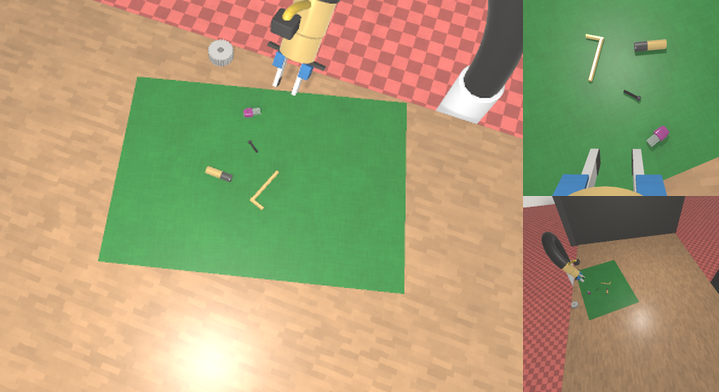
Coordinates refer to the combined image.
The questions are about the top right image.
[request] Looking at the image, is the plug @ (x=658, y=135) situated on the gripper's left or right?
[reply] right
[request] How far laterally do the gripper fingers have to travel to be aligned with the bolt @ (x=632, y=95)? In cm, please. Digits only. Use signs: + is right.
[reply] 1.9
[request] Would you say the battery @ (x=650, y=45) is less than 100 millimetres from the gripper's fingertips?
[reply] No.
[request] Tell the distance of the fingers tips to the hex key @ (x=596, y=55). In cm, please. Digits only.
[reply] 18.3
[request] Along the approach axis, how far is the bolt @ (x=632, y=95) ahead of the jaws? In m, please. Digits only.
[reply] 0.124
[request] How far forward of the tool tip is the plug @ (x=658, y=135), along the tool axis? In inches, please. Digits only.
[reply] 3.3
